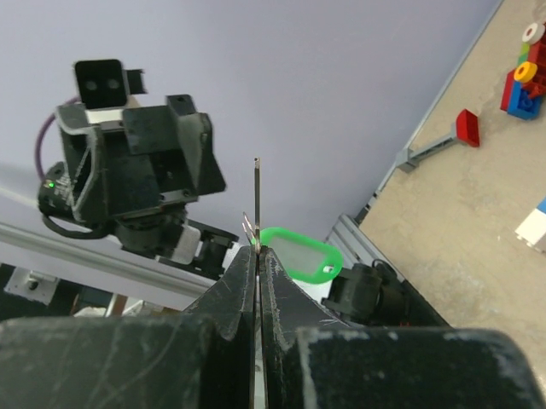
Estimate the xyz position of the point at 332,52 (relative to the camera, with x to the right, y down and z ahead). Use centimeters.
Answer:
(11.5, -29.7, 72.9)

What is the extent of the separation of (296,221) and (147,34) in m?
0.507

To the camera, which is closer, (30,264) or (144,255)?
(144,255)

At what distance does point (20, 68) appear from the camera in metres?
0.678

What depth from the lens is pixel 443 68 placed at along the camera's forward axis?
0.766 metres

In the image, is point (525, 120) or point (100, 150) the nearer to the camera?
point (100, 150)

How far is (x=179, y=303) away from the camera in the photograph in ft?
3.157

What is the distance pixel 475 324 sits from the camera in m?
0.518

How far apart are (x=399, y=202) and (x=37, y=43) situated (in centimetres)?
74.6

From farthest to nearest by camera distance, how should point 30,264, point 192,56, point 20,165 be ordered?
1. point 30,264
2. point 20,165
3. point 192,56

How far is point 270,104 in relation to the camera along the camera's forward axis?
76.0cm

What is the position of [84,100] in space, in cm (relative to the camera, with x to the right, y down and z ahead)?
(-16.2, -9.0, 31.4)

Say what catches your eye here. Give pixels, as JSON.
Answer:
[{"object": "bright green tag", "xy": [301, 254]}, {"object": "silvery key", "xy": [257, 191]}]

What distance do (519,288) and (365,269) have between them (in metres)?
0.198

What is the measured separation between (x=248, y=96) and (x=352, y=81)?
0.701 feet

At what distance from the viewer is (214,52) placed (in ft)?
2.303

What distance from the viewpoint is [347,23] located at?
0.708 metres

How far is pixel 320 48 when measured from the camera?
0.722 metres
